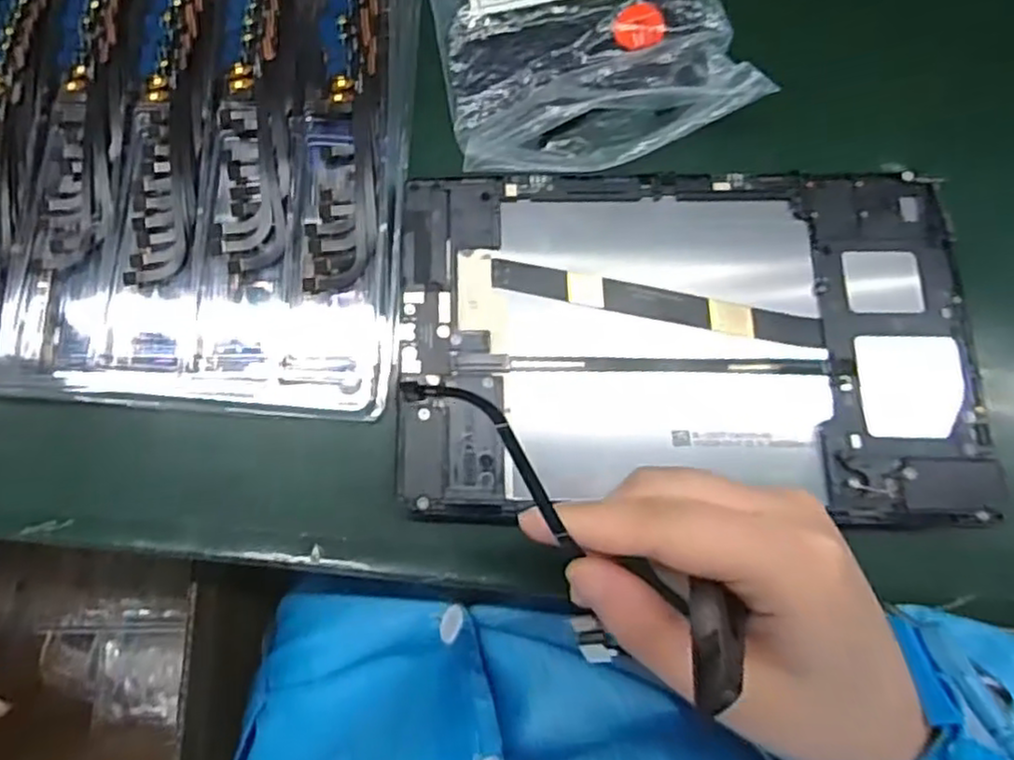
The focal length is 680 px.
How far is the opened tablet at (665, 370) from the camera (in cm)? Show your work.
Edge pixels: (400, 351), (975, 351)
Real size ≈ 24.5 cm
Apparent size = 975 - 400 = 575 px
Distance from the camera = focal length × real size / apparent size = 680 × 24.5 / 575 = 29.0 cm
